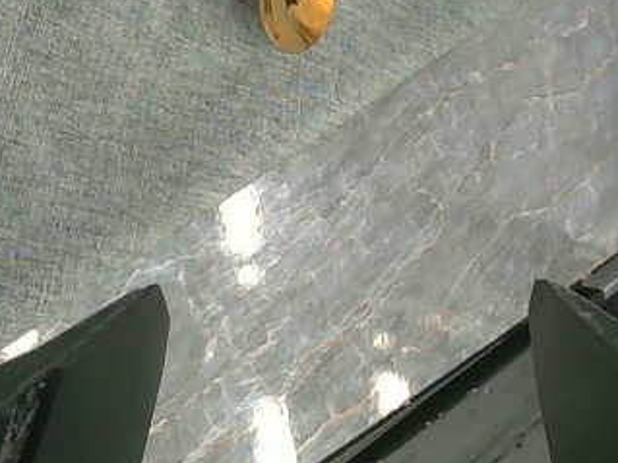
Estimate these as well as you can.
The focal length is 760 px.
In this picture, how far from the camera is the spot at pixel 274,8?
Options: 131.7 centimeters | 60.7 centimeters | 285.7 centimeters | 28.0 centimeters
28.0 centimeters
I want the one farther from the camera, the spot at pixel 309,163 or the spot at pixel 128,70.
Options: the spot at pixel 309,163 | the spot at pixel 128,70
the spot at pixel 309,163
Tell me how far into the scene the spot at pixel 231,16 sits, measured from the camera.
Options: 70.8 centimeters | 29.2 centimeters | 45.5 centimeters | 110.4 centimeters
29.2 centimeters
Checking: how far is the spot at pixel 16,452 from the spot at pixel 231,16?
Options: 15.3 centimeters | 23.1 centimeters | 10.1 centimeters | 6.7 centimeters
23.1 centimeters
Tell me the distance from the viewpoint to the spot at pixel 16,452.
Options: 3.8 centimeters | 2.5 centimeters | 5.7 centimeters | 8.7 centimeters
8.7 centimeters
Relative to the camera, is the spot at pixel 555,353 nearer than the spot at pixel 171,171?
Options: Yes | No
Yes
